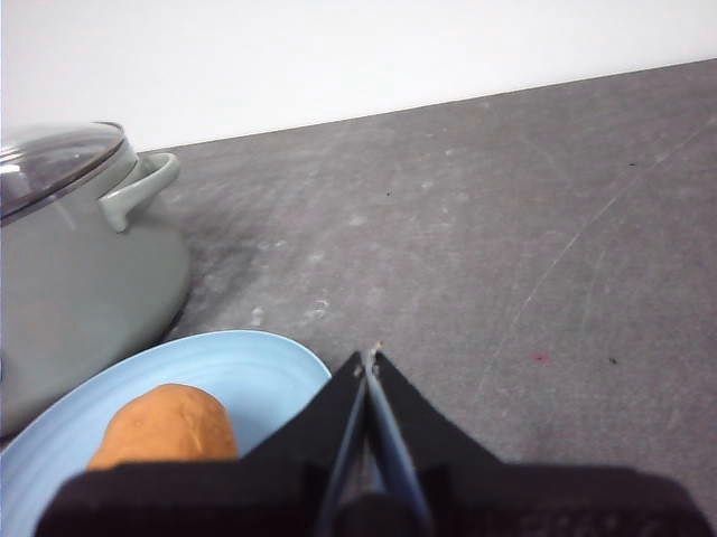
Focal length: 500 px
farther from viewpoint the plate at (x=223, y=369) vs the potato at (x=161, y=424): plate
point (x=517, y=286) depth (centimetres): 34
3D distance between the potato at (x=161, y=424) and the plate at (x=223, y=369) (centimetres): 10
